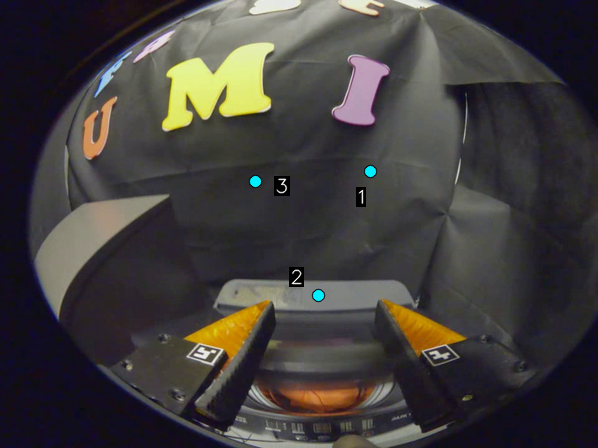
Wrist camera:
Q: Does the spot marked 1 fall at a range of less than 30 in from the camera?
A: Yep
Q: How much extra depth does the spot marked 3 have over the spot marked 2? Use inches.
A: 11.9 in
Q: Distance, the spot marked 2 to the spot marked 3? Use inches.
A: 17.5 in
